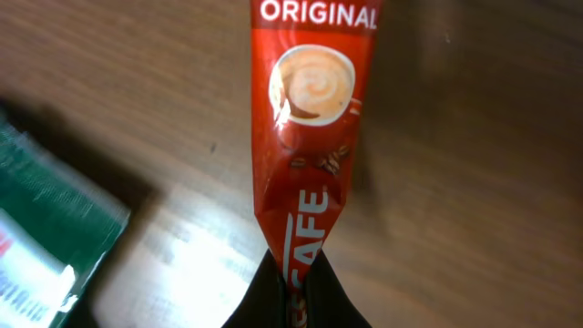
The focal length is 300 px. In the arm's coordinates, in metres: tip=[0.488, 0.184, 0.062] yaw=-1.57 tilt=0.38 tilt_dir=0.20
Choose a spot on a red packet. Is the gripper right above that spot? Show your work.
Red packet: pixel (312, 35)
Where the gripper would land: (298, 221)
Offset right in the image ≈ 0.007 m
Offset up in the image ≈ 0.061 m
Image right, in the arm's axes = (cos(yaw), sin(yaw)) = (cos(-1.57), sin(-1.57)) = (0.001, -1.000)
Image up, in the arm's axes = (-sin(yaw), cos(yaw)) = (1.000, 0.001)
Move = offset right · image right + offset up · image up = 0.007 · (0.001, -1.000) + 0.061 · (1.000, 0.001) = (0.061, -0.007) m
Target = tip + move = (0.488, 0.184) + (0.061, -0.007) = (0.549, 0.177) m
Distance to move = √(0.061² + (-0.007)²) = 0.061 m
Lined up (within 0.02 m)? 0.061 ≥ 0.02, so no
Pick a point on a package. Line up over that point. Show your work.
Package: pixel (64, 220)
Where the gripper would land: (298, 221)
Offset right in the image ≈ -0.118 m
Offset up in the image ≈ 0.002 m
Image right, in the arm's axes = (cos(yaw), sin(yaw)) = (cos(-1.57), sin(-1.57)) = (0.001, -1.000)
Image up, in the arm's axes = (-sin(yaw), cos(yaw)) = (1.000, 0.001)
Move = offset right · image right + offset up · image up = -0.118 · (0.001, -1.000) + 0.002 · (1.000, 0.001) = (0.002, 0.118) m
Target = tip + move = (0.488, 0.184) + (0.002, 0.118) = (0.490, 0.302) m
Distance to move = √(0.002² + 0.118²) = 0.118 m
Already lined up (within 0.02 m)? 0.118 ≥ 0.02, so no
